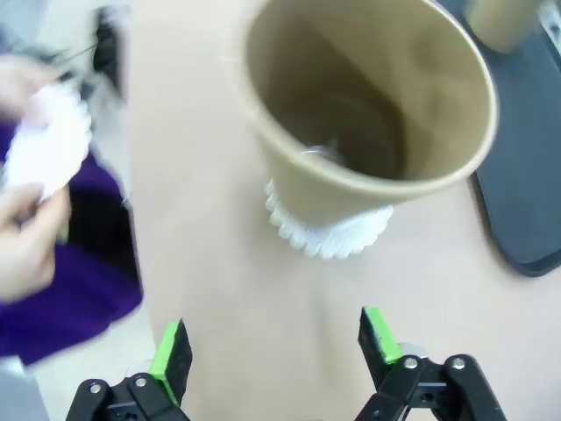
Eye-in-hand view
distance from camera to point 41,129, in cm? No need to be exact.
Around 17 cm.
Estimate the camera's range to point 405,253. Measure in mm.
Around 235 mm.
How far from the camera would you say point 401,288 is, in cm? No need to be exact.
Around 23 cm.
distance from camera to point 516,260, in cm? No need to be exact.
Around 23 cm.
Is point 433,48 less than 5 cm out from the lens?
No.
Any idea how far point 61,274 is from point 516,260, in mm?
Around 487 mm.
